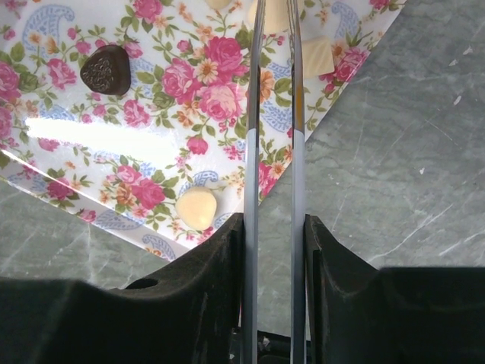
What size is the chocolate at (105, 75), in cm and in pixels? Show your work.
Physical span ≈ 3.2 cm
Edges: (105, 46), (105, 94)
Apparent span = 94 - 46 = 48 px
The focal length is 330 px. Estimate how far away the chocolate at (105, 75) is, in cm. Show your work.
Distance = focal length · physical span / apparent span = 330 · 3.2 / 48 = 22.0 cm
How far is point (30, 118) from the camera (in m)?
0.235
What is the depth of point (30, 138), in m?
0.239
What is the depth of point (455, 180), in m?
0.310
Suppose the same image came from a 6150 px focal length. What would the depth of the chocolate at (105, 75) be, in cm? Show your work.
Distance = focal length · physical span / apparent span = 6150 · 3.2 / 48 = 410.0 cm
